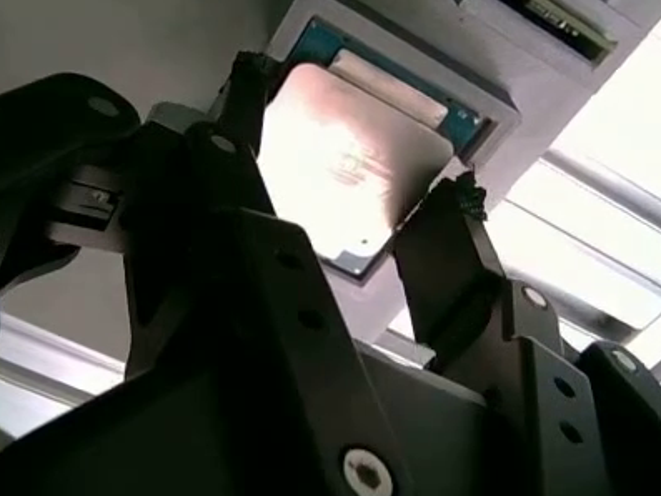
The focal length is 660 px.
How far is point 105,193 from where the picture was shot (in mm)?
100

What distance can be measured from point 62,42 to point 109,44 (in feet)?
0.037

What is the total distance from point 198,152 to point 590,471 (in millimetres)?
70

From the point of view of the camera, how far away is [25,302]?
197 mm

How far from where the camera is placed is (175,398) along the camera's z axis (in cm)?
7.1

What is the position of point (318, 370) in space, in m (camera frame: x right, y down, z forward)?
(-0.001, 0.013, 0.073)

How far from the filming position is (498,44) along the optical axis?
151mm

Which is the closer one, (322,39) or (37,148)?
(37,148)

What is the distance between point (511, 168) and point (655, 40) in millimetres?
45

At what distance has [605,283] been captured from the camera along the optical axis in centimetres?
20.5

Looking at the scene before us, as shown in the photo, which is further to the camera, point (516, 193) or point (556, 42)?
point (516, 193)

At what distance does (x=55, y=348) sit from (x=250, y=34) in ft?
0.429

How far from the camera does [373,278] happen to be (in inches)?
6.82

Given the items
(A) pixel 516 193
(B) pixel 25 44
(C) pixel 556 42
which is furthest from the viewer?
(A) pixel 516 193

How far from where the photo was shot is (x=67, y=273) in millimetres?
190

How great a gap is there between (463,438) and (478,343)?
32 mm

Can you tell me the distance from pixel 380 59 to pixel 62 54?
0.075 m

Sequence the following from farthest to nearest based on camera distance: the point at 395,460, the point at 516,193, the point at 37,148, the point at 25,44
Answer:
the point at 516,193
the point at 25,44
the point at 37,148
the point at 395,460

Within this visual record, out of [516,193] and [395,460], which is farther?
[516,193]

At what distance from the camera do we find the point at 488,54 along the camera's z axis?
6.01 inches

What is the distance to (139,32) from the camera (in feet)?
0.488

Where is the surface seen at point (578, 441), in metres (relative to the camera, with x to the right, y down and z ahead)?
(0.031, 0.024, 0.087)

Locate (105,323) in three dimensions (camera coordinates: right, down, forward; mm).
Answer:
(-69, 23, 202)
